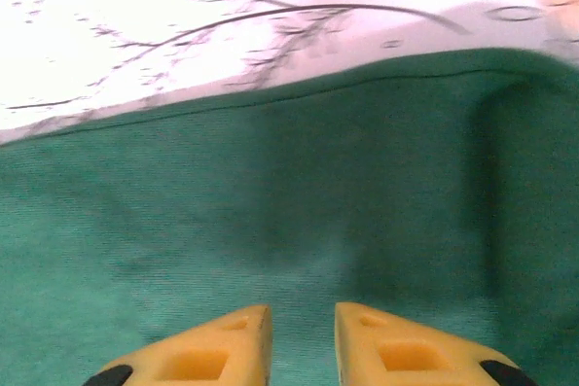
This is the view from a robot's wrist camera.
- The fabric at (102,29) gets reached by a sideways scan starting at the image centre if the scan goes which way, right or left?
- Left.
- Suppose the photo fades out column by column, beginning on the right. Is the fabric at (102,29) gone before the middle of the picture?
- No.
